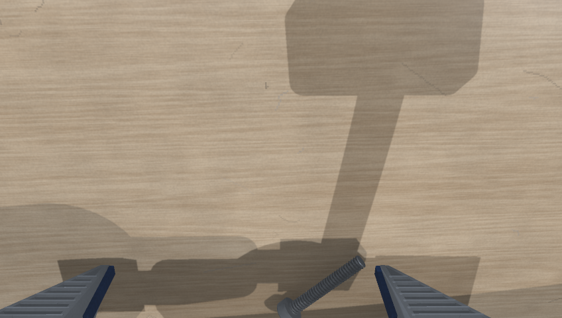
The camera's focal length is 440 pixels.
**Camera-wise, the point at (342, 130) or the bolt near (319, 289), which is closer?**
The point at (342, 130).

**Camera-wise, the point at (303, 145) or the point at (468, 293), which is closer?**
The point at (303, 145).

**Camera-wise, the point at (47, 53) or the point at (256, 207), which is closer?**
The point at (47, 53).

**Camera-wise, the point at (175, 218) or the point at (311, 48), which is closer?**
The point at (311, 48).

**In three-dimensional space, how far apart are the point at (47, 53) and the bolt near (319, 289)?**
About 5.4 in.

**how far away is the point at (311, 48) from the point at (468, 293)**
About 5.4 in.

